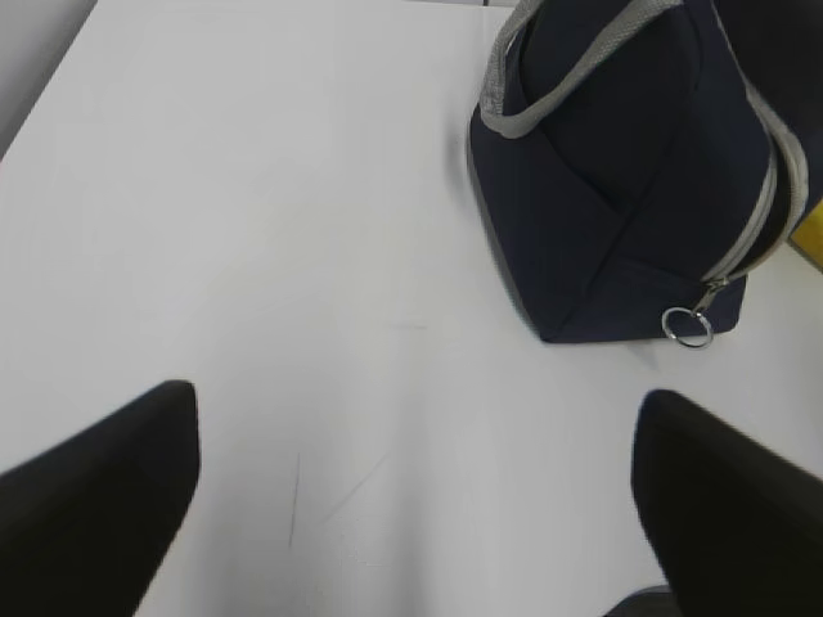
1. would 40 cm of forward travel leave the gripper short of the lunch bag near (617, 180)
nope
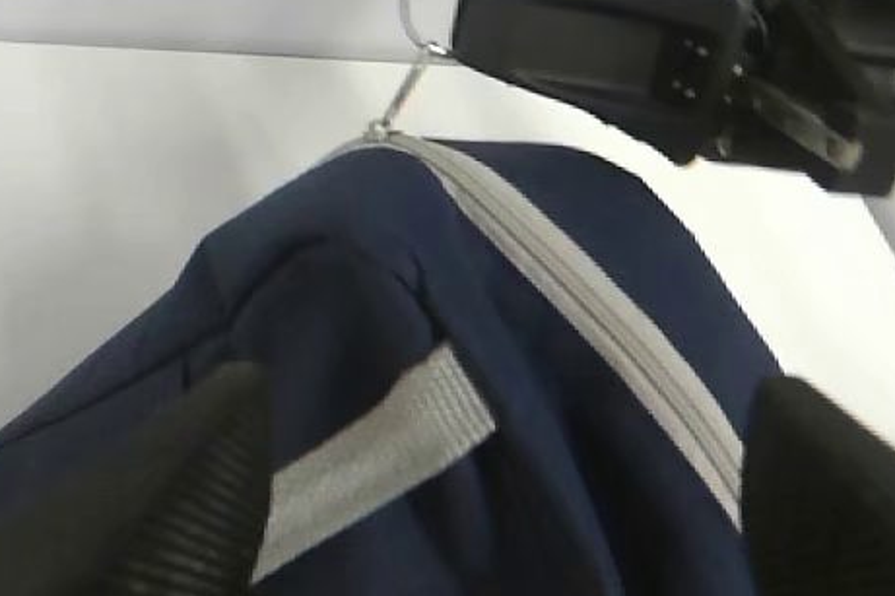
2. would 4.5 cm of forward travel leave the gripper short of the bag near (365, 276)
yep
